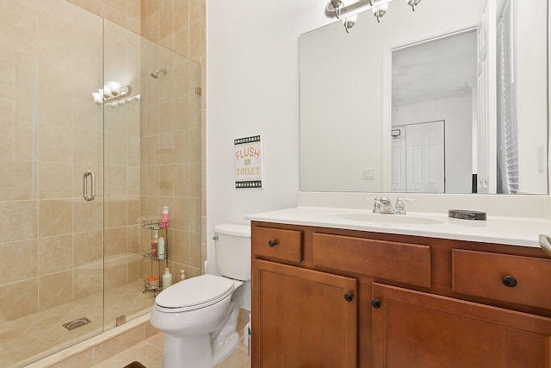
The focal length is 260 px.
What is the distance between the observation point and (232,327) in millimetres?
1667

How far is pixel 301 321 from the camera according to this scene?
3.34 feet

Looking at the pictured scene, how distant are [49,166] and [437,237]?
87.3 inches

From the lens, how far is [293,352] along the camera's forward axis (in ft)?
3.42

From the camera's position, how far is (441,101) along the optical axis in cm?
121

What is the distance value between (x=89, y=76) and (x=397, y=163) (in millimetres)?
2130

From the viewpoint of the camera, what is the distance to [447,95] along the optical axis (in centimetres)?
120

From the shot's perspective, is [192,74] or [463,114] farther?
[192,74]

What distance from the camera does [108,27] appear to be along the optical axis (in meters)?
1.86

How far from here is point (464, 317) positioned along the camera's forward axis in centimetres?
73

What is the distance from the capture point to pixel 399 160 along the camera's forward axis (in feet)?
4.25

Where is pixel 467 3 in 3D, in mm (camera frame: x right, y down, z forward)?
(850, -803, 1153)

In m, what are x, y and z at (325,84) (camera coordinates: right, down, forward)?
(0.29, -0.58, 1.50)

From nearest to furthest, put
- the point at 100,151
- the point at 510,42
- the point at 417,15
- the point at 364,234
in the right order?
the point at 364,234 → the point at 510,42 → the point at 417,15 → the point at 100,151

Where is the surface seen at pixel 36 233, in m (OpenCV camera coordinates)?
(-1.60, 0.33, 1.74)

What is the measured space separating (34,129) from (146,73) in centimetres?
84

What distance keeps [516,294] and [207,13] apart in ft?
7.98

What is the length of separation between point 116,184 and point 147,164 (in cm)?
27

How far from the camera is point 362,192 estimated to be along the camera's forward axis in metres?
1.39

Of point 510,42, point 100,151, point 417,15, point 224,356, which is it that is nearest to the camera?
point 510,42

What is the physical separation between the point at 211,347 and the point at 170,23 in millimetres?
2562

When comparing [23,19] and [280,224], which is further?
[23,19]

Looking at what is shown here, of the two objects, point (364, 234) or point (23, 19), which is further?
point (23, 19)
